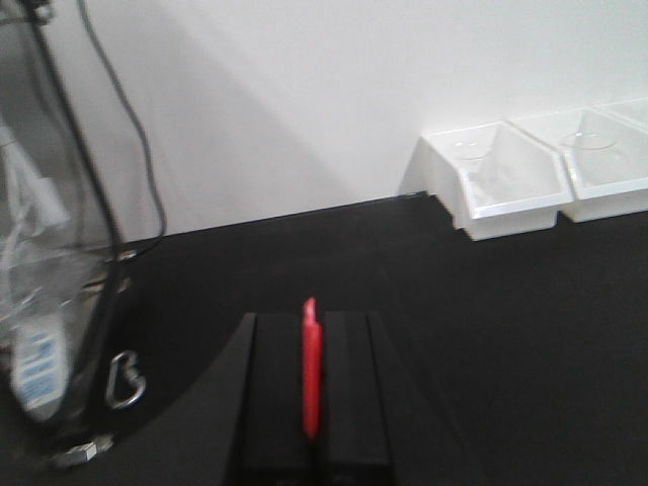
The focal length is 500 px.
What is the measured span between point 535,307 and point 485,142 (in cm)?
38.0

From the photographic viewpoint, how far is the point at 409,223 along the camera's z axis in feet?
2.857

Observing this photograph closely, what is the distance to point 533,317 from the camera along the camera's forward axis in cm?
62.0

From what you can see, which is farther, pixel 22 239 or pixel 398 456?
pixel 22 239

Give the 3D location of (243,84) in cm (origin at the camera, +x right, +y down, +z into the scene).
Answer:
(-11.8, -23.4, 84.8)

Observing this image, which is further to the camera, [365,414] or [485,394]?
[485,394]

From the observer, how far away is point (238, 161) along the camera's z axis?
90.9 cm

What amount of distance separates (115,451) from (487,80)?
0.929 metres

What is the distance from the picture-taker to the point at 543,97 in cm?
91.8

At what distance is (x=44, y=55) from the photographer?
0.640 meters

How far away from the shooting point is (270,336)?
10.5cm

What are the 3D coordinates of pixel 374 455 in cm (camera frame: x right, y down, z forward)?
(0.9, 3.4, 7.3)

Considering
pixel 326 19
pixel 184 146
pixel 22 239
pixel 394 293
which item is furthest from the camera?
pixel 184 146

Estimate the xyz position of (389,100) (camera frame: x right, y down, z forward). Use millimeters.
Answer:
(135, -216, 888)

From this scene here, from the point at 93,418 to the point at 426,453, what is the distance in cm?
59.7

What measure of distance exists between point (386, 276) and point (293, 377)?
2.150 feet

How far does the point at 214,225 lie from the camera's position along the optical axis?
96.1 cm

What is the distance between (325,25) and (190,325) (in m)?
0.517

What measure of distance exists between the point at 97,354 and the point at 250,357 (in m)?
0.581

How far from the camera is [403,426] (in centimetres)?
7.9

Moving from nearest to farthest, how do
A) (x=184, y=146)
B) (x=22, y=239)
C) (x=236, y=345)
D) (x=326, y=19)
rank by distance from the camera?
(x=236, y=345), (x=22, y=239), (x=326, y=19), (x=184, y=146)

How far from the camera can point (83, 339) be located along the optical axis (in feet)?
1.940

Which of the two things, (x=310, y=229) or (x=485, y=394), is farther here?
(x=310, y=229)
